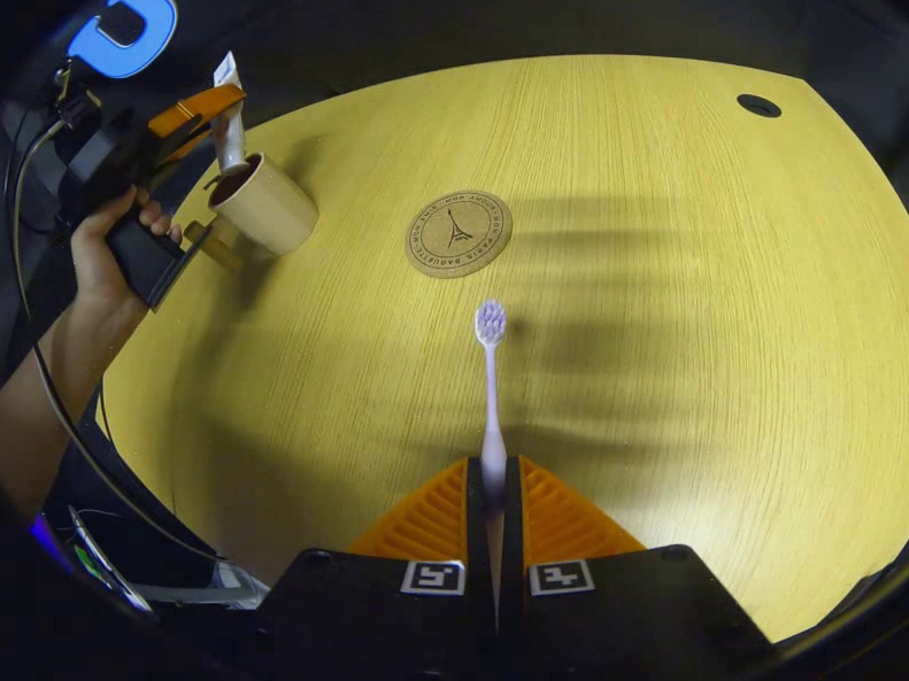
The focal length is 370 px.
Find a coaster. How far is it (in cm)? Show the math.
Position in the image: (459, 233)
Edges: (408, 258), (508, 209)
Apparent span = sqrt((508 - 408)**2 + (258 - 209)**2) = 111 px
True span ~ 9.6 cm
Depth = focal length * true span / apparent span = 370 * 9.6 / 111 = 32.0 cm
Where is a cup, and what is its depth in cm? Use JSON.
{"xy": [260, 199], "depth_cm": 29.7}
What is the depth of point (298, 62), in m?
0.421
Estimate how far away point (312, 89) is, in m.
0.497
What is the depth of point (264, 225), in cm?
32.0
